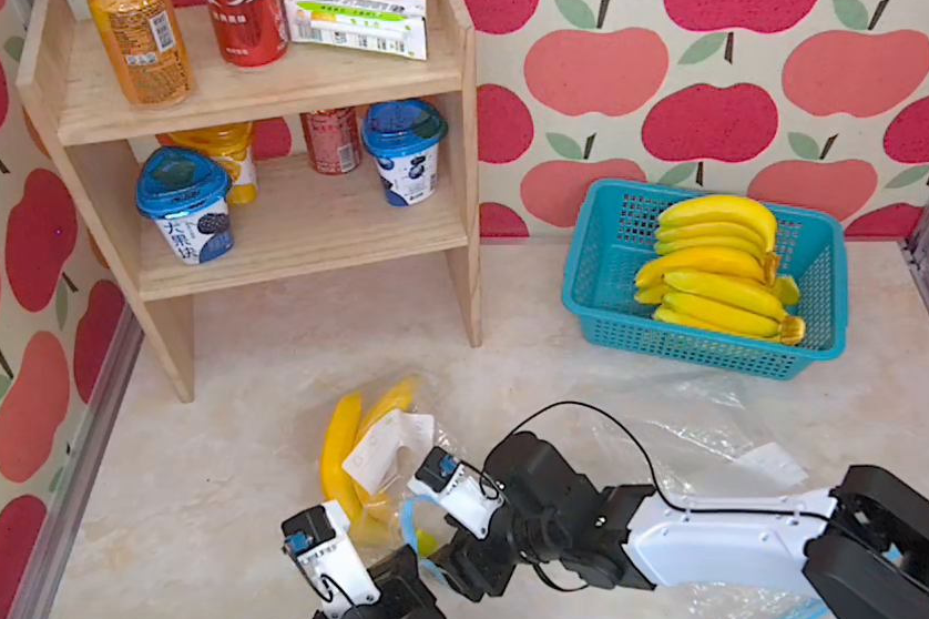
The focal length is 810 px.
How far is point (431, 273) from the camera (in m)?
1.183
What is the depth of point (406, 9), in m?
0.777
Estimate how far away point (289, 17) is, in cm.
79.3
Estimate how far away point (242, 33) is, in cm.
76.2
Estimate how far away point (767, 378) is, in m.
1.063
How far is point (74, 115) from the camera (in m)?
0.744
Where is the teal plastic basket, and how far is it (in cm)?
(611, 232), 120.2 cm
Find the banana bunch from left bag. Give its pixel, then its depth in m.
(715, 230), 1.113 m
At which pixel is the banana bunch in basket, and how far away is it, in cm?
(718, 270), 110.8 cm
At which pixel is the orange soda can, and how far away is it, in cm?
(134, 7), 66.8 cm
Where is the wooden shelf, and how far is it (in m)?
(302, 226), 0.974 m
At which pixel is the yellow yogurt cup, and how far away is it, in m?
(230, 144), 0.906 m
